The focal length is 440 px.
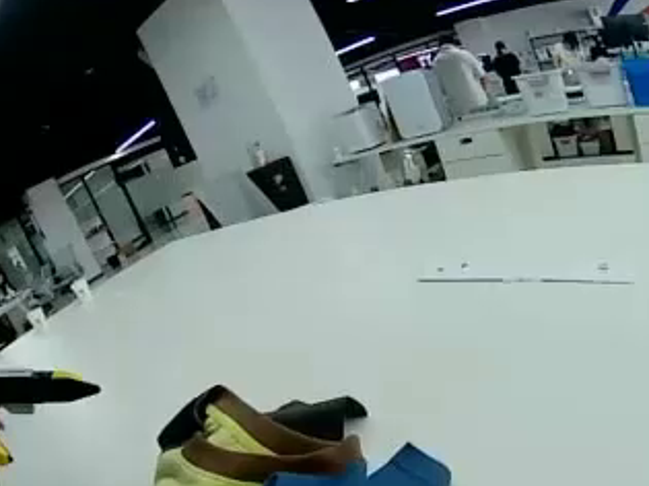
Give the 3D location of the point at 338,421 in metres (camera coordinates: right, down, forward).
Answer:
(0.015, 0.144, 0.335)

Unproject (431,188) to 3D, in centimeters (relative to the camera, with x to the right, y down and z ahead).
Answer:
(28.8, -15.3, 114.3)

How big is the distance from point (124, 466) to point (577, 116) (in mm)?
2317

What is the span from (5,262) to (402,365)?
20.252 feet

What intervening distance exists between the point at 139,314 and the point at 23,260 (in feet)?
17.637

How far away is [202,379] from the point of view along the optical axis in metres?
0.527

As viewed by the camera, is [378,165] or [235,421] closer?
[235,421]

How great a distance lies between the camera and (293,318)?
620 millimetres

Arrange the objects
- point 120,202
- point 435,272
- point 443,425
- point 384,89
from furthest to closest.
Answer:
point 120,202, point 384,89, point 435,272, point 443,425

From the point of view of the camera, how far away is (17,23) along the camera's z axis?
2.311 metres

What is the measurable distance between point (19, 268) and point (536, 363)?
20.464ft

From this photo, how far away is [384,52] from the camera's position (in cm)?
608.0

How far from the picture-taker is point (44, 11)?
2395 mm

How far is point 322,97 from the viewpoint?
10.654 ft

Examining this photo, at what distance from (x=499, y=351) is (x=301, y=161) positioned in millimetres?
2694

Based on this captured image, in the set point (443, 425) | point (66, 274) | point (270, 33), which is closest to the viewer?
point (443, 425)

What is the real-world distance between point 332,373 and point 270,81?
2780 mm

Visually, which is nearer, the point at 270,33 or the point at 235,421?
the point at 235,421

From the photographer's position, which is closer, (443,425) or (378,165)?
(443,425)

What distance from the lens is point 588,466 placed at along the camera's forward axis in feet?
0.741

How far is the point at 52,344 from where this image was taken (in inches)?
40.61

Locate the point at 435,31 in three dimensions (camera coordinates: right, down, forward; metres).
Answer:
(1.820, -3.323, 6.064)

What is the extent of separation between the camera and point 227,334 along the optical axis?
644 mm
